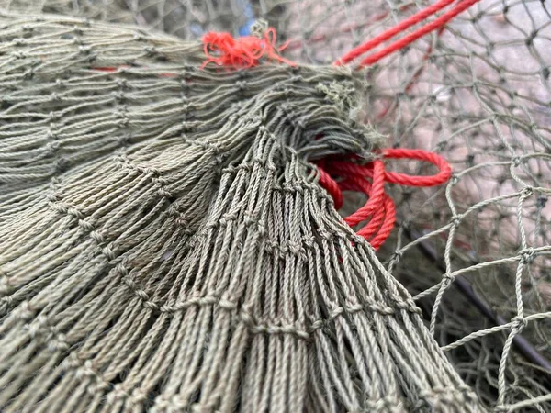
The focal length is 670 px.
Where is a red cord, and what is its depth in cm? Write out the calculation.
Position in the image: (376, 188)
Endpoints: (335, 201), (449, 165)
Apparent size = sqrt((449 - 335)^2 + (201 - 165)^2) = 120 px
Physical size ≈ 7.1 cm
Depth = focal length * physical size / apparent size = 670 * 7.1 / 120 = 39.6 cm
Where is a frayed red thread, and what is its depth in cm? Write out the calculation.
Position in the image: (242, 50)
Endpoints: (203, 49), (283, 50)
Apparent size = sqrt((283 - 203)^2 + (50 - 49)^2) = 80 px
Physical size ≈ 5.0 cm
Depth = focal length * physical size / apparent size = 670 * 5.0 / 80 = 41.9 cm
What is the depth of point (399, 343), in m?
0.319
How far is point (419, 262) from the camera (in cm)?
46.3
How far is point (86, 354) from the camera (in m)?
0.308
